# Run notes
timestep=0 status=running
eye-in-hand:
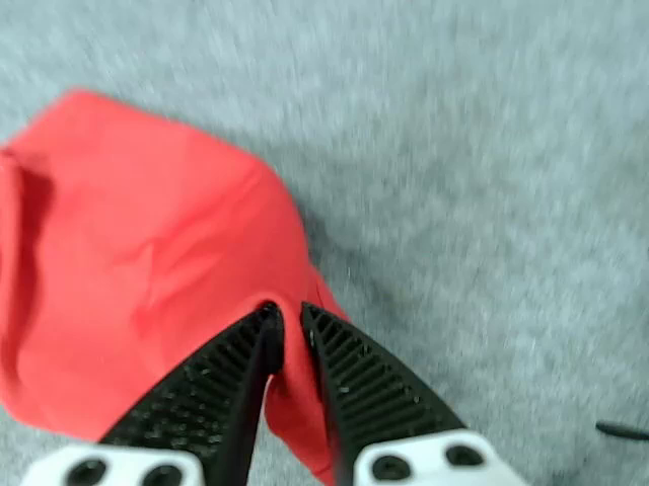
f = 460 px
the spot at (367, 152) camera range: 33.0 centimetres
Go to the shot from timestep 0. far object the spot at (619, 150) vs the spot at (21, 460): the spot at (619, 150)
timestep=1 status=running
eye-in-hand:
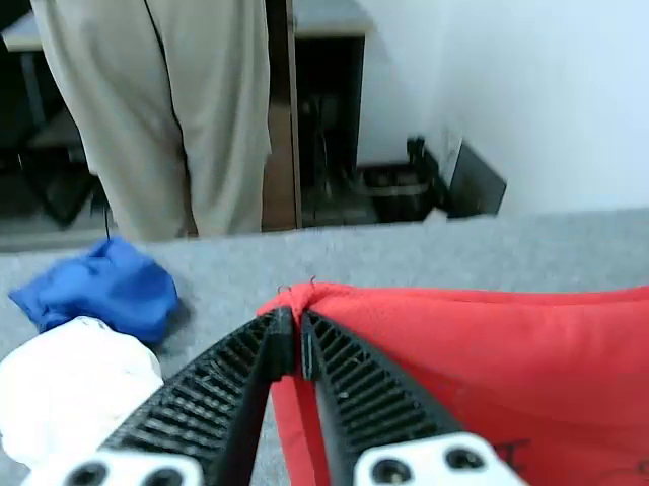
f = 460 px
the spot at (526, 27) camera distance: 85.7 centimetres
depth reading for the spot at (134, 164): 87.8 centimetres
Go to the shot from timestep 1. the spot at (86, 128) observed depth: 82.1 centimetres
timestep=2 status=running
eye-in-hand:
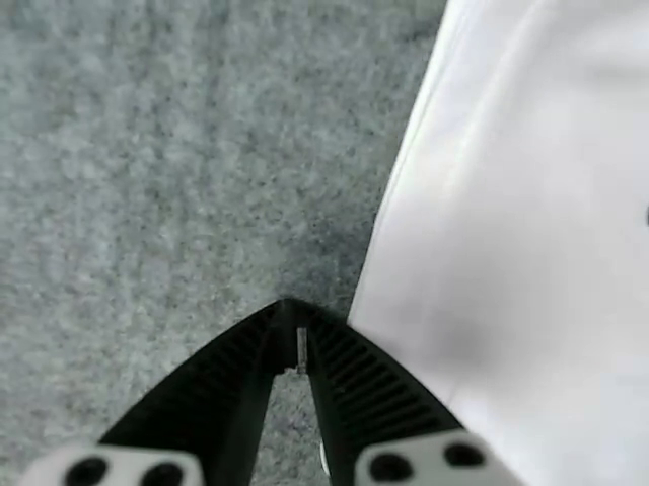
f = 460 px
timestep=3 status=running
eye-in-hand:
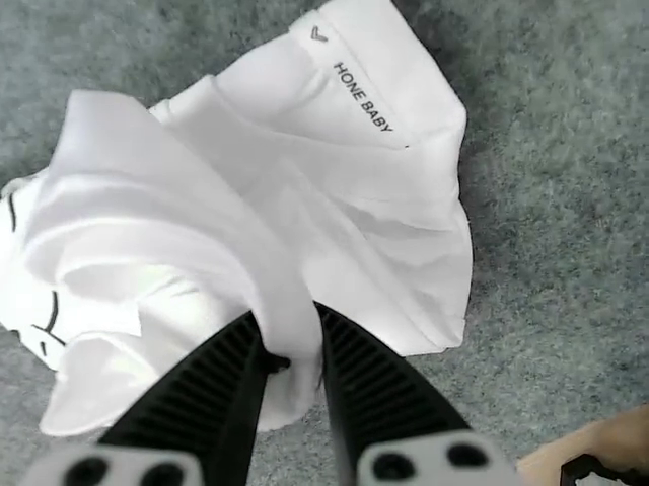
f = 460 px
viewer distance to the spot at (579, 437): 20.9 centimetres
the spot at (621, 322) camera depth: 18.8 centimetres
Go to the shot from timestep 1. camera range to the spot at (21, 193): 188.9 centimetres
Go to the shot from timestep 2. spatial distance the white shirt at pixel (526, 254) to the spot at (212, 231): 7.8 centimetres
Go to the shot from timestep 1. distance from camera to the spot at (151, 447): 8.0 centimetres
